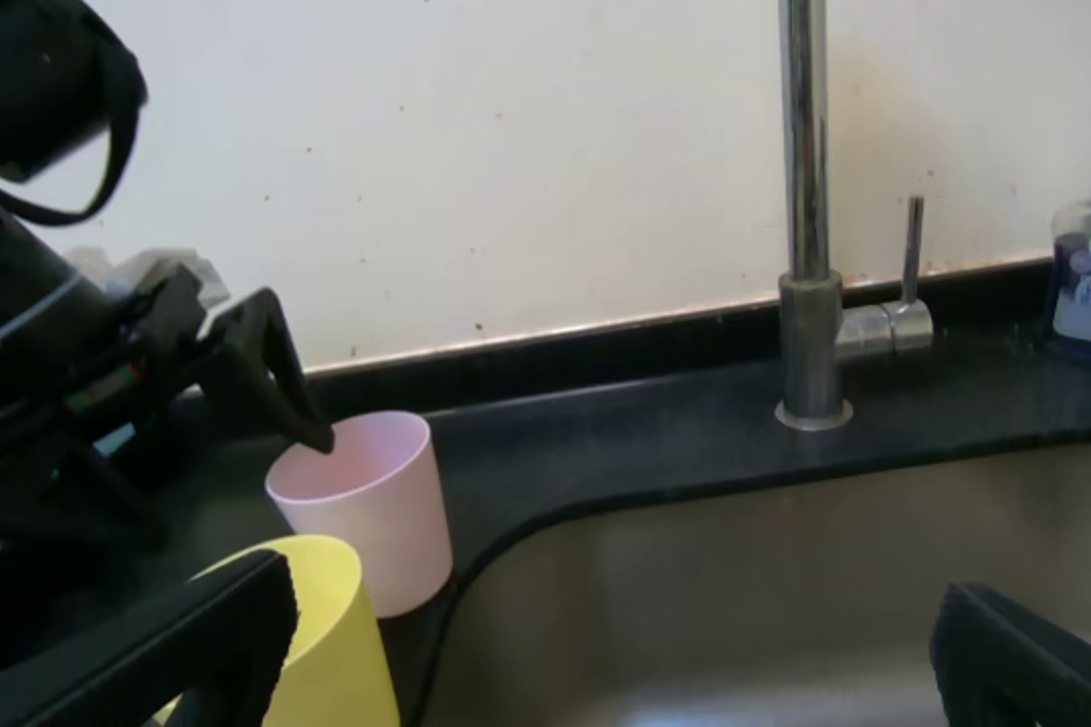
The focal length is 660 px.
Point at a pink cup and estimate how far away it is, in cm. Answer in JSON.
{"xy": [358, 493], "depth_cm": 29.3}
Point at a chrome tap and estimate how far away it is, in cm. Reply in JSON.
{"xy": [829, 336], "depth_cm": 39.3}
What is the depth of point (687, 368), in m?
0.503
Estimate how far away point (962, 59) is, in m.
0.433
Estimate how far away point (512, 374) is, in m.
0.504
